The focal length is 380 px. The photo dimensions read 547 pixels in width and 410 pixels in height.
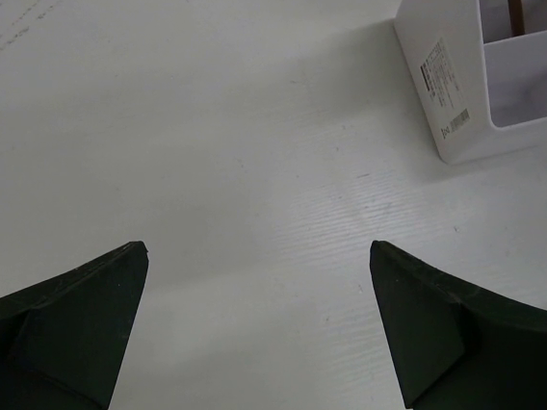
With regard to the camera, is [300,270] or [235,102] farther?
[235,102]

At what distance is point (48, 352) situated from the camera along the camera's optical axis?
86 mm

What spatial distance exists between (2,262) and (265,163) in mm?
217

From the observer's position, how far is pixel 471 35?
8.93 inches

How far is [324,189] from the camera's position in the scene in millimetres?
298

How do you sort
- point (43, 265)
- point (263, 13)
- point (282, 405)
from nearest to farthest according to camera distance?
point (282, 405) < point (43, 265) < point (263, 13)

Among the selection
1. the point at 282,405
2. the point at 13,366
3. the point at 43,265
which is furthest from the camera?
the point at 43,265

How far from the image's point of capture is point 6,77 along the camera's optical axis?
0.32m

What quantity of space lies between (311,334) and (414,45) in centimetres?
23.8

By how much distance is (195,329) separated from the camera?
0.899 ft

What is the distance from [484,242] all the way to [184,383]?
0.25 m

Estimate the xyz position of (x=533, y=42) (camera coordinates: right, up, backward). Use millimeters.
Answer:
(160, 100, -232)

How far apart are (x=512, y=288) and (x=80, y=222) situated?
334 mm

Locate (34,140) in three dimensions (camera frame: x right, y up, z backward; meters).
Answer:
(-0.198, 0.053, -0.307)

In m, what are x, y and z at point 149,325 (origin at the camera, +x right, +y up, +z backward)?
(-0.091, -0.089, -0.275)

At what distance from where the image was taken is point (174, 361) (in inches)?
10.60

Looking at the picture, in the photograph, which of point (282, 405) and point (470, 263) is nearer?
point (282, 405)

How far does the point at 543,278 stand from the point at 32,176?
40.7 cm

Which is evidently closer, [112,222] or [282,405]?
[282,405]

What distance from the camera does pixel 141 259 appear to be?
0.15 metres

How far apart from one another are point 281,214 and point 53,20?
26.8cm

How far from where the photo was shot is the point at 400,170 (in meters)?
0.30

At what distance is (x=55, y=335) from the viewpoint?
0.09 m
